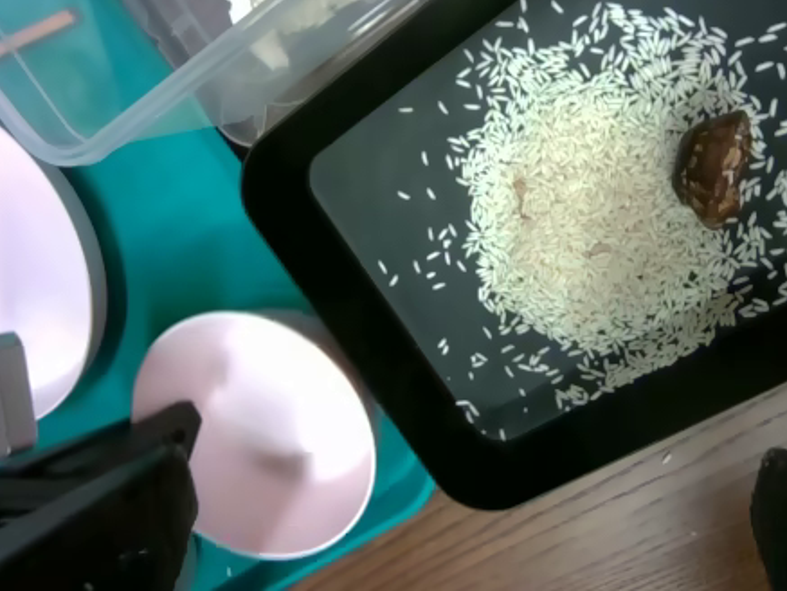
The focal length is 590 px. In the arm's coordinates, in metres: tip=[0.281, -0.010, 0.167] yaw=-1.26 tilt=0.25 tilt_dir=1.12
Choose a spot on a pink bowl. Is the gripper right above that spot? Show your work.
Pink bowl: pixel (285, 445)
Going straight down, the gripper lands at: (540, 248)
Offset right in the picture ≈ -0.127 m
Offset up in the picture ≈ -0.112 m
Picture right, in the arm's axes = (cos(yaw), sin(yaw)) = (cos(-1.26), sin(-1.26)) = (0.306, -0.952)
Picture up, in the arm's axes = (-sin(yaw), cos(yaw)) = (0.952, 0.306)
Move = offset right * picture right + offset up * picture up = -0.127 * (0.306, -0.952) + (-0.112) * (0.952, 0.306) = (-0.145, 0.087) m
New position = tip + move = (0.281, -0.010) + (-0.145, 0.087) = (0.136, 0.077) m
Distance to move = sqrt((-0.145)^2 + 0.087^2) = 0.169 m
Lined up (within 0.02 m)? 0.169 >= 0.02, so no
